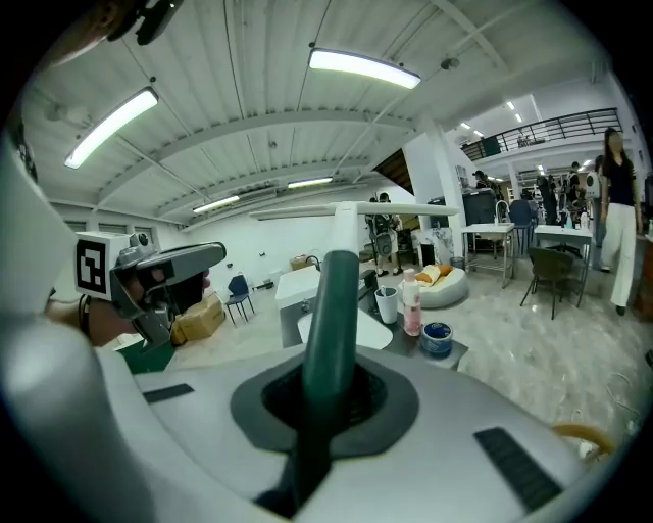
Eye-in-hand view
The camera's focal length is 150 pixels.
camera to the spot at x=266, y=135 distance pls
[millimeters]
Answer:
The depth is 1912 mm.
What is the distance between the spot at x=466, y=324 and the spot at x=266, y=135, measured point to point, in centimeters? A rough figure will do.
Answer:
Around 363 cm.
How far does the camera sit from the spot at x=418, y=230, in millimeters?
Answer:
Roughly 3360 mm.
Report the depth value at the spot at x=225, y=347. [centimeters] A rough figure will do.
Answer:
Its depth is about 189 cm.
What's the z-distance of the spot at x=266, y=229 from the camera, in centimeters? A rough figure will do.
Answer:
Roughly 465 cm.
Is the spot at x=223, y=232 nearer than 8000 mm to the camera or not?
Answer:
Yep.
